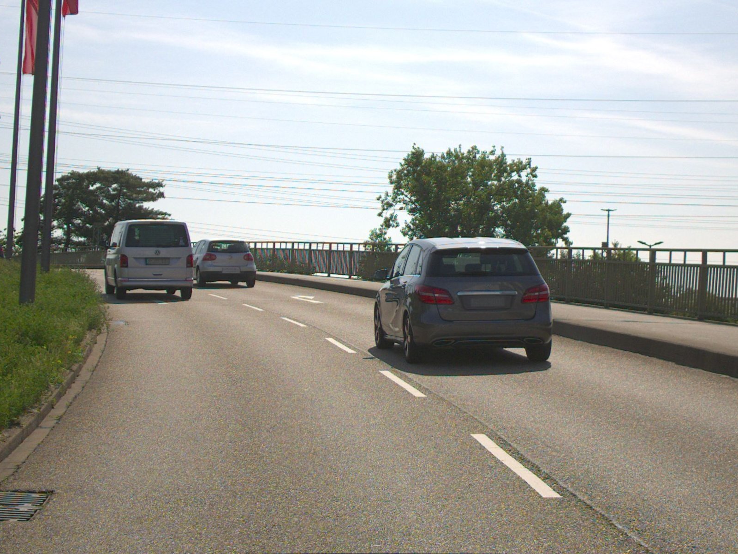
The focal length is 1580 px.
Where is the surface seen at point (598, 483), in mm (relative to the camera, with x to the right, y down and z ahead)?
(1471, 1308, 10121)

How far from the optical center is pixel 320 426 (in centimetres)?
1342

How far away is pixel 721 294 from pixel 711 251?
0.88 meters

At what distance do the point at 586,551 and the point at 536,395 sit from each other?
7.86m

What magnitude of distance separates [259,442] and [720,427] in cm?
378

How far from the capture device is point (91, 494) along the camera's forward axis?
9812mm

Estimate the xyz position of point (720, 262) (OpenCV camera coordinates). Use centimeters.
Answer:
(600, -25, 2703)

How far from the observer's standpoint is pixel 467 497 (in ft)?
31.6

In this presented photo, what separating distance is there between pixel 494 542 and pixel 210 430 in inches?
206

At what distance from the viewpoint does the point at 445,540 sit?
8.27 metres

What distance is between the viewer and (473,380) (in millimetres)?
17539

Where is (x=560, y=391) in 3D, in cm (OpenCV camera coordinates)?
(195, 116, 1614)

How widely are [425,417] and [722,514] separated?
198 inches

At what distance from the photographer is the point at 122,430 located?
1320 centimetres

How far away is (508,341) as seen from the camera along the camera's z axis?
18087 millimetres

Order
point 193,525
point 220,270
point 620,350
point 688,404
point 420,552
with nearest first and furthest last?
point 420,552 → point 193,525 → point 688,404 → point 620,350 → point 220,270

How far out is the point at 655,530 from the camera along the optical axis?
8535mm

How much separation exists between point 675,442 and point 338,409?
144 inches

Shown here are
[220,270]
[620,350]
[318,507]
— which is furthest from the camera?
[220,270]

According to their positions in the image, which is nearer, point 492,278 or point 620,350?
point 492,278

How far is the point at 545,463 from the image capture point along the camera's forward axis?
10985 mm

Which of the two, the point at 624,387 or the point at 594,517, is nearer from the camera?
the point at 594,517
